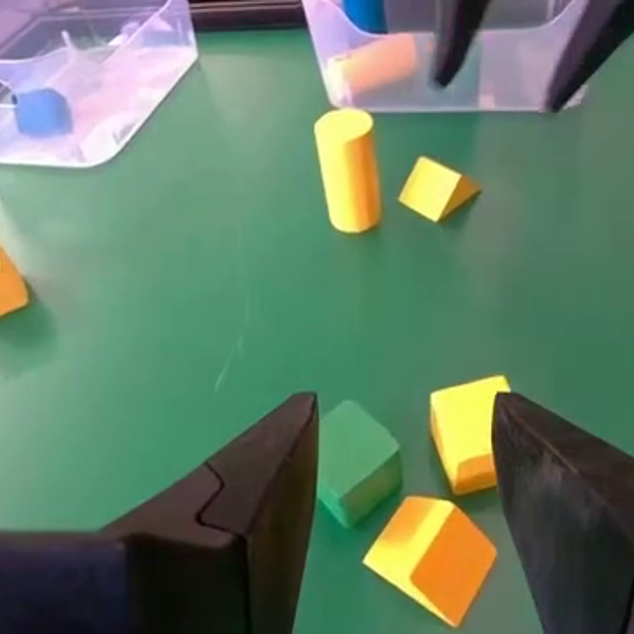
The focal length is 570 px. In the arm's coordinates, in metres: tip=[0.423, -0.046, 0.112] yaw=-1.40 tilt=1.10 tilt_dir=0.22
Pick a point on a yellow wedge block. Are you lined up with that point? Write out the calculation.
Yellow wedge block: pixel (432, 553)
Where the gripper would land if lowered straight down: (426, 593)
Error right in the image ≈ 0.003 m
Error up in the image ≈ 0.012 m
Image right, in the arm's axes = (cos(yaw), sin(yaw)) = (cos(-1.40), sin(-1.40)) = (0.170, -0.985)
Image up, in the arm's axes = (-sin(yaw), cos(yaw)) = (0.985, 0.170)
Move = error right * image right + error up * image up = 0.003 * (0.170, -0.985) + 0.012 * (0.985, 0.170) = (0.012, -0.001) m
New position = tip + move = (0.423, -0.046) + (0.012, -0.001) = (0.435, -0.047) m
Distance to move = sqrt(0.012^2 + (-0.001)^2) = 0.012 m
Lined up (within 0.02 m)? 0.012 < 0.02, so yes
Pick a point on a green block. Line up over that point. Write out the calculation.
Green block: pixel (361, 464)
Where the gripper would land if lowered straight down: (426, 593)
Error right in the image ≈ -0.019 m
Error up in the image ≈ 0.039 m
Image right, in the arm's axes = (cos(yaw), sin(yaw)) = (cos(-1.40), sin(-1.40)) = (0.170, -0.985)
Image up, in the arm's axes = (-sin(yaw), cos(yaw)) = (0.985, 0.170)
Move = error right * image right + error up * image up = -0.019 * (0.170, -0.985) + 0.039 * (0.985, 0.170) = (0.035, 0.025) m
New position = tip + move = (0.423, -0.046) + (0.035, 0.025) = (0.458, -0.021) m
Distance to move = sqrt(0.035^2 + 0.025^2) = 0.043 m
Already lined up (within 0.02 m)? 0.043 >= 0.02, so no
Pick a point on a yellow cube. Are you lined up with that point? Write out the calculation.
Yellow cube: pixel (464, 402)
Where the gripper would land if lowered straight down: (426, 593)
Error right in the image ≈ 0.020 m
Error up in the image ≈ 0.062 m
Image right, in the arm's axes = (cos(yaw), sin(yaw)) = (cos(-1.40), sin(-1.40)) = (0.170, -0.985)
Image up, in the arm's axes = (-sin(yaw), cos(yaw)) = (0.985, 0.170)
Move = error right * image right + error up * image up = 0.020 * (0.170, -0.985) + 0.062 * (0.985, 0.170) = (0.064, -0.009) m
New position = tip + move = (0.423, -0.046) + (0.064, -0.009) = (0.487, -0.055) m
Distance to move = sqrt(0.064^2 + (-0.009)^2) = 0.065 m
Lined up (within 0.02 m)? 0.065 >= 0.02, so no
